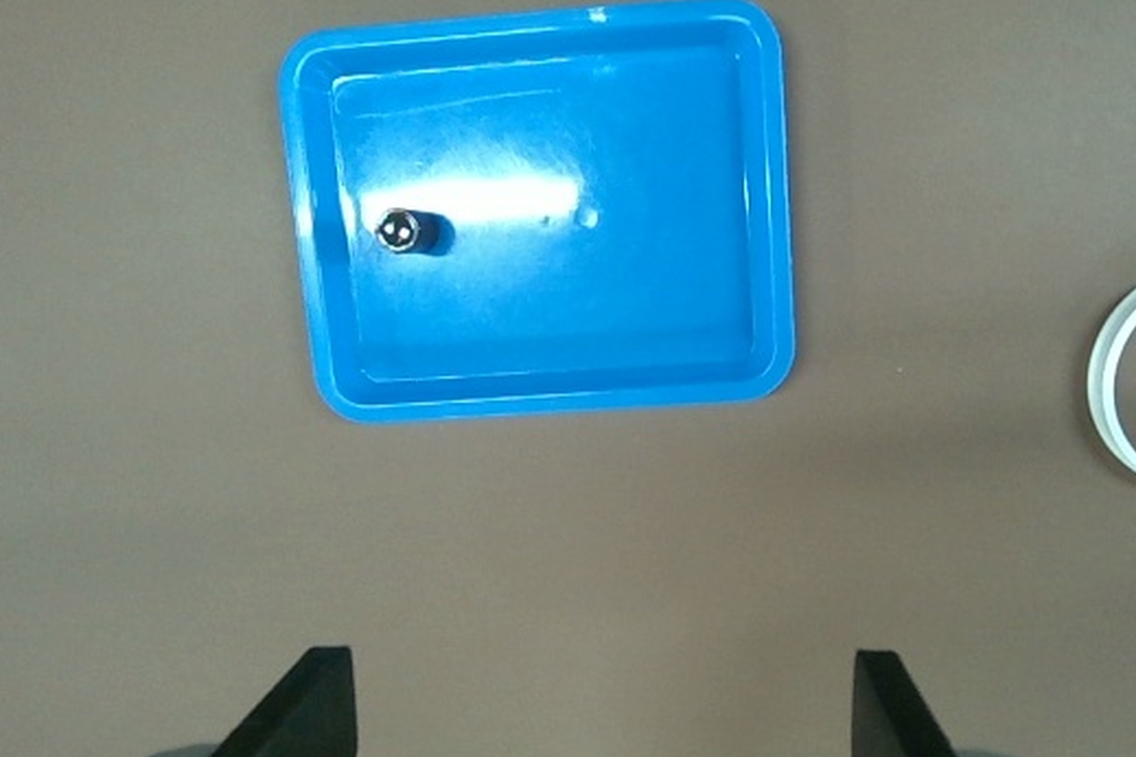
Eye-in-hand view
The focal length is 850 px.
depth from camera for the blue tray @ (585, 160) approximately 58.6 centimeters
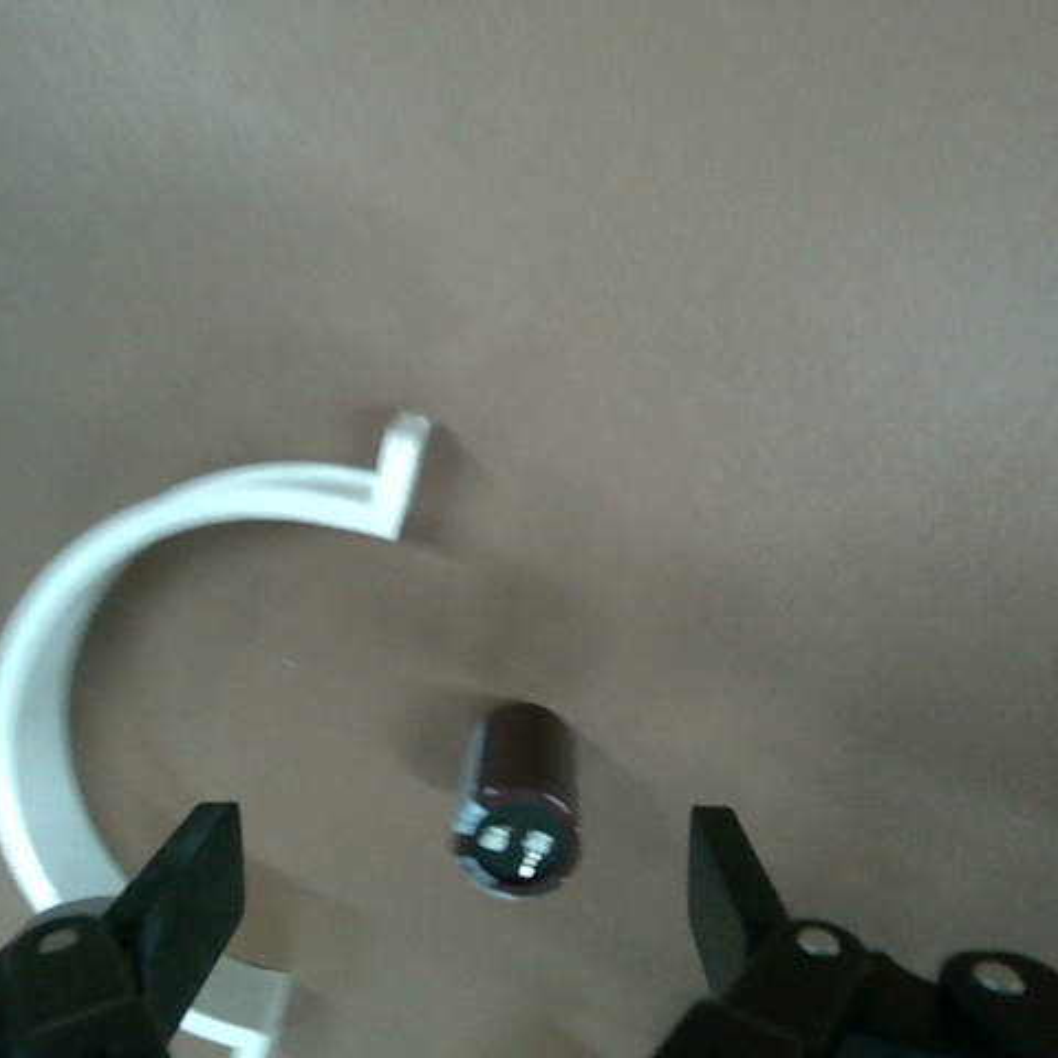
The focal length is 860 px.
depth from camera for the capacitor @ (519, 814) approximately 18.3 centimeters
